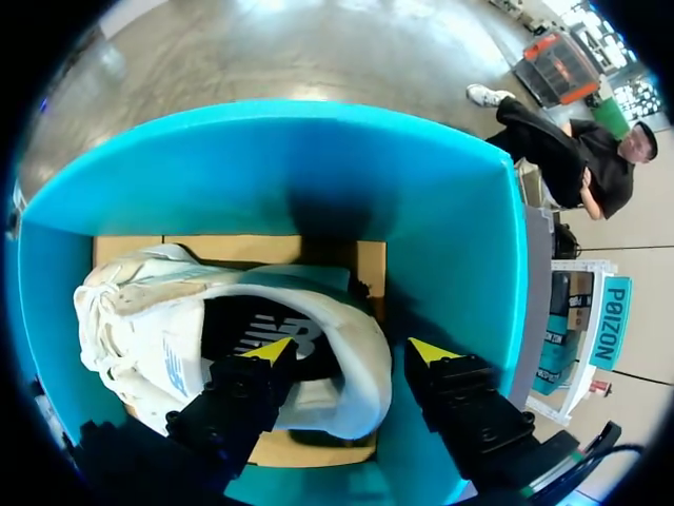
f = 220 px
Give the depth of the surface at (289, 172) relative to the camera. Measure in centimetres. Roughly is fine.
7
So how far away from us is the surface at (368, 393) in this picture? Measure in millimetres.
63
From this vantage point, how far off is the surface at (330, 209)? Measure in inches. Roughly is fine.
5
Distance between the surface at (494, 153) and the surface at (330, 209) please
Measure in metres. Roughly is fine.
0.08
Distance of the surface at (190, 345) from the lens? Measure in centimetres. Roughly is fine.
7
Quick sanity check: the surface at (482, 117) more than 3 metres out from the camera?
Nope
